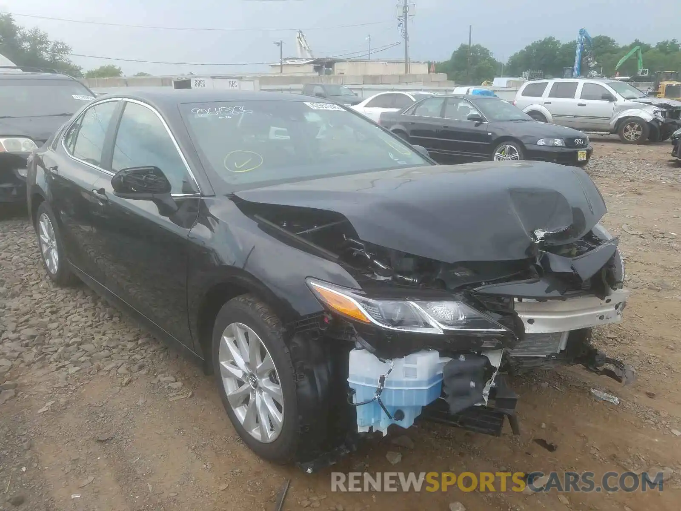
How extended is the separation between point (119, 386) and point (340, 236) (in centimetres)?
183

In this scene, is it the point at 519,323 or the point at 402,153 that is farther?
the point at 402,153

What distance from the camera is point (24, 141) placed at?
6.59 metres

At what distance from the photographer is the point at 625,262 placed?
528cm

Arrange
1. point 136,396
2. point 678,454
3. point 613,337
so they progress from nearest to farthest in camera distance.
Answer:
point 678,454 → point 136,396 → point 613,337

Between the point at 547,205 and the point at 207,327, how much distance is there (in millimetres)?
1739

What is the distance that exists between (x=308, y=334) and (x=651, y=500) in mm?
1632

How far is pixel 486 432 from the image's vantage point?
2.14m

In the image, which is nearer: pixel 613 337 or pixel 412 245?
pixel 412 245

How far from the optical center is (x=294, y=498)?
2338mm

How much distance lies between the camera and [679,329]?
385 cm

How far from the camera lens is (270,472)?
2.47m

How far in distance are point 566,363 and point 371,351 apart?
102 centimetres

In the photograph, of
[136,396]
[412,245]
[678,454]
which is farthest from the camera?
[136,396]

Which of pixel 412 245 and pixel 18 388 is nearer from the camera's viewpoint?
pixel 412 245

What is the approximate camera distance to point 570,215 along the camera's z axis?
243 cm

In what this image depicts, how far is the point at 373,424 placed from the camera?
2.10m

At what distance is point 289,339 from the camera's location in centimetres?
218

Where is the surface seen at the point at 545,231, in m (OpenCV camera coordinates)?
(0.87, -0.10, 2.30)

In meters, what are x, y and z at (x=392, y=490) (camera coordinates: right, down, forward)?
(0.23, 1.04, 2.39)

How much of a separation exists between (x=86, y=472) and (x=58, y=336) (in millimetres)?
1654

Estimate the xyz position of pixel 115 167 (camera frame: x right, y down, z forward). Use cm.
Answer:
(-144, -56, 346)

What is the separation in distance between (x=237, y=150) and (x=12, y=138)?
16.4 ft
